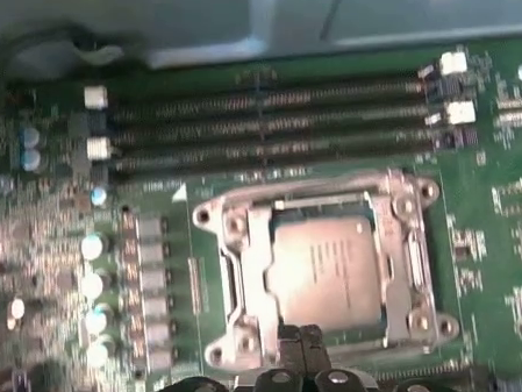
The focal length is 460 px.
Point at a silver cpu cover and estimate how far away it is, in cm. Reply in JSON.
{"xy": [337, 271], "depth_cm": 18.1}
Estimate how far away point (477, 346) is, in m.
0.187
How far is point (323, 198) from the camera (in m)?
0.189
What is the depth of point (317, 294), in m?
0.180
